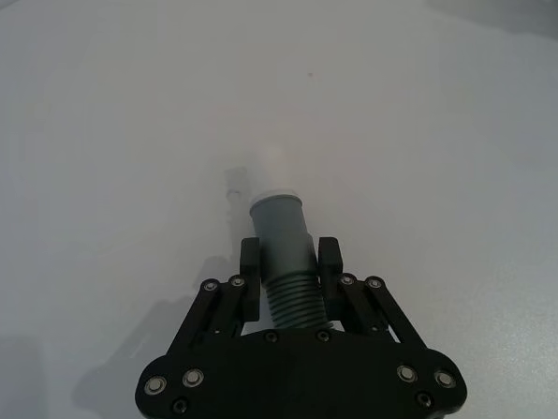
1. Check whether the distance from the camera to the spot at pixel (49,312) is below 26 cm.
Yes.
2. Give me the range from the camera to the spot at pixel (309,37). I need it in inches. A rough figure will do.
9
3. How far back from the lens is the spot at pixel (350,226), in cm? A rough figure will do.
17
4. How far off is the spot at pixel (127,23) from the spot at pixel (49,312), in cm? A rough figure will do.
16
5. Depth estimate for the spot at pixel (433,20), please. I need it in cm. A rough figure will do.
25
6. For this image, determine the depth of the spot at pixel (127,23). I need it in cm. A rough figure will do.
21
